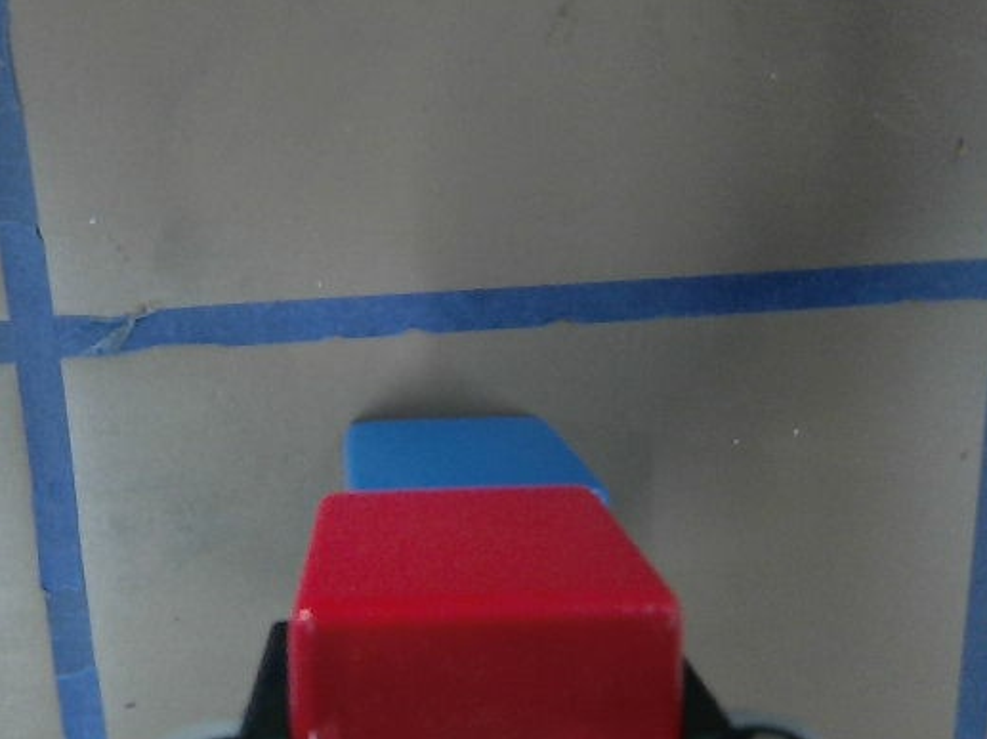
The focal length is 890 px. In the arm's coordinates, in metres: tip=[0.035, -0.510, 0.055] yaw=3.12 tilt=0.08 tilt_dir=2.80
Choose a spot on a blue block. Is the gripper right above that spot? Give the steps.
Blue block: pixel (436, 455)
Where the gripper would land: (428, 548)
Offset right in the picture ≈ -0.001 m
Offset up in the picture ≈ 0.030 m
Picture right, in the arm's axes = (cos(yaw), sin(yaw)) = (cos(3.12), sin(3.12)) = (-1.000, 0.022)
Picture up, in the arm's axes = (-sin(yaw), cos(yaw)) = (-0.022, -1.000)
Move = offset right · picture right + offset up · picture up = -0.001 · (-1.000, 0.022) + 0.030 · (-0.022, -1.000) = (0.000, -0.030) m
New position = tip + move = (0.035, -0.510) + (0.000, -0.030) = (0.035, -0.540) m
Length of the move = √(0.000² + (-0.030)²) = 0.030 m
Lined up (within 0.02 m)? 0.030 ≥ 0.02, so no
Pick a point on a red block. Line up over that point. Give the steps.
Red block: pixel (485, 633)
Where the gripper would land: (428, 548)
Offset right in the picture ≈ -0.004 m
Offset up in the picture ≈ 0.028 m (measured in the arm's xy plane; from this camera angle, the point appears below the landing spot)
Picture right, in the arm's axes = (cos(yaw), sin(yaw)) = (cos(3.12), sin(3.12)) = (-1.000, 0.022)
Picture up, in the arm's axes = (-sin(yaw), cos(yaw)) = (-0.022, -1.000)
Move = offset right · picture right + offset up · picture up = -0.004 · (-1.000, 0.022) + 0.028 · (-0.022, -1.000) = (0.003, -0.028) m
New position = tip + move = (0.035, -0.510) + (0.003, -0.028) = (0.038, -0.538) m
Length of the move = √(0.003² + (-0.028)²) = 0.028 m
Lined up already (within 0.02 m)? 0.028 ≥ 0.02, so no
